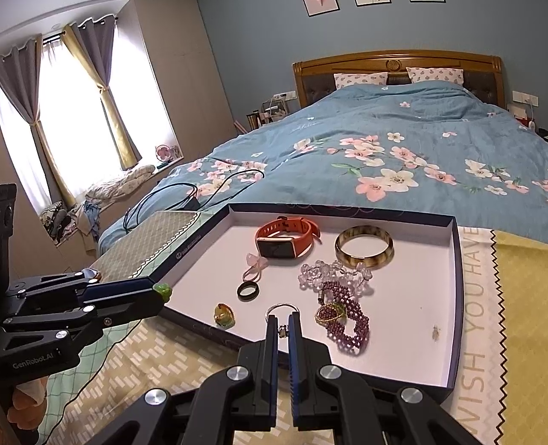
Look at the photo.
Of point (x=397, y=429) and point (x=267, y=146), the one with the larger depth is point (x=267, y=146).
The camera sees point (x=166, y=331) at a depth of 23.2 centimetres.
Looking at point (x=372, y=79) and point (x=189, y=197), the camera sits closer to point (x=189, y=197).
In this photo, of point (x=369, y=55) and point (x=429, y=158), the one closer to the camera is point (x=429, y=158).
